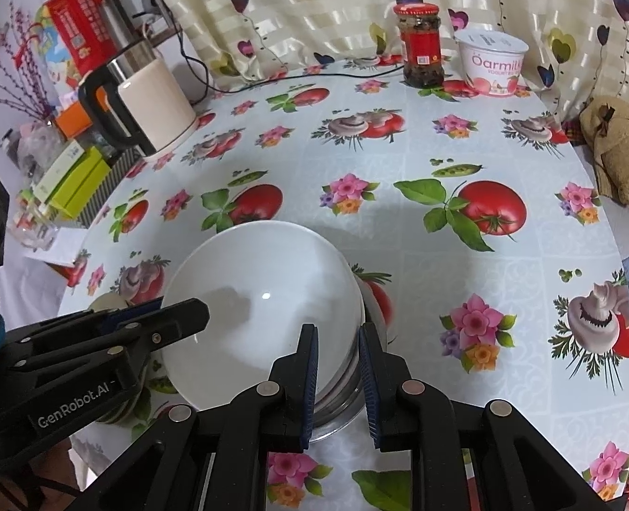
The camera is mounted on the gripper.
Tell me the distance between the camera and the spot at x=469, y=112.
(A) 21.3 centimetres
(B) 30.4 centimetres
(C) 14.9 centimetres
B
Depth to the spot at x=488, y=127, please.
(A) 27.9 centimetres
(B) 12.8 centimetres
A
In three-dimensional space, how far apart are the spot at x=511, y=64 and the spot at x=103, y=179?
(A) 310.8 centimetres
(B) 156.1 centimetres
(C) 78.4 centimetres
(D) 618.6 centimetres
C
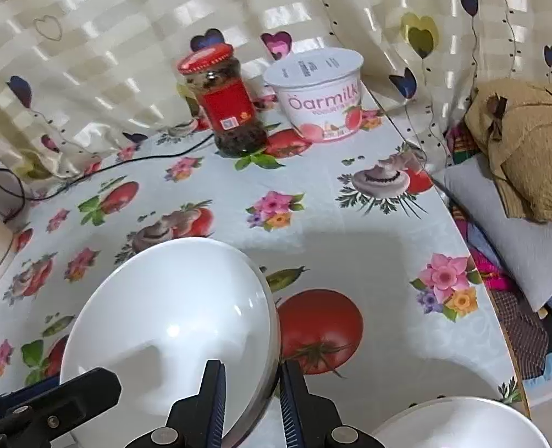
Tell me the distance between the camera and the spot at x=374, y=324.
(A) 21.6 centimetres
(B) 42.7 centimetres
A
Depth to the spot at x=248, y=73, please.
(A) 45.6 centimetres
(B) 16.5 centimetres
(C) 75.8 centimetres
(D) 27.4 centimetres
A
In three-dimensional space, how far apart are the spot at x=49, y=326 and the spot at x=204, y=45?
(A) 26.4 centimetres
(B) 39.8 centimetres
B
